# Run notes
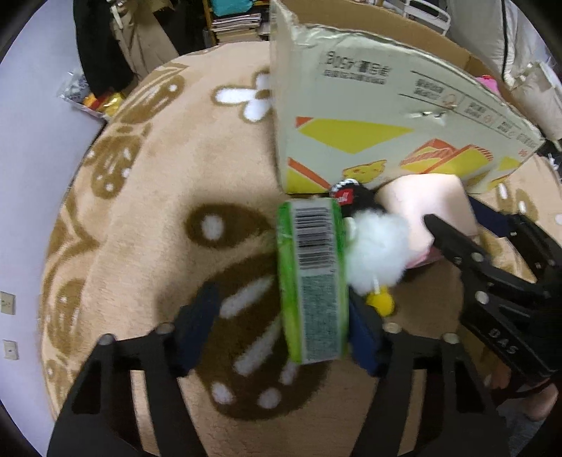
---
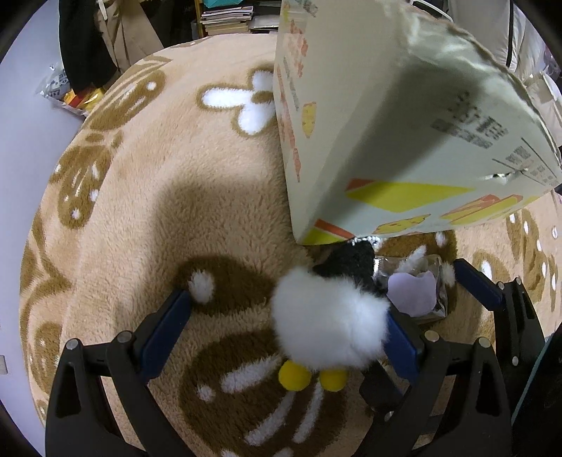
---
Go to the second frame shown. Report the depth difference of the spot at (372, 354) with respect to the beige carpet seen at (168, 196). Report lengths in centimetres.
-4.6
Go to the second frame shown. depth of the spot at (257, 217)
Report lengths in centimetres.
12.1
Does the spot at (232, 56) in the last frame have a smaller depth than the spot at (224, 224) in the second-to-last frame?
No
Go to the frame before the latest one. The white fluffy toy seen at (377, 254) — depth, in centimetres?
9.7
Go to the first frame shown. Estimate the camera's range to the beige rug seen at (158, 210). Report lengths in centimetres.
15.6
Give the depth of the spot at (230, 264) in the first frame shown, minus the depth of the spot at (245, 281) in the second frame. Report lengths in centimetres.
2.9
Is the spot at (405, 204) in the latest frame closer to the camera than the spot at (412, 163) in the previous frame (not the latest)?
Yes
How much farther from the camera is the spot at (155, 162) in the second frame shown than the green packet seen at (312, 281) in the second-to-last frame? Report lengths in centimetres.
4.6
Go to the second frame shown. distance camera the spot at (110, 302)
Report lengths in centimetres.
10.3
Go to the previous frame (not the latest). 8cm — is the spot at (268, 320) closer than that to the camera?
No
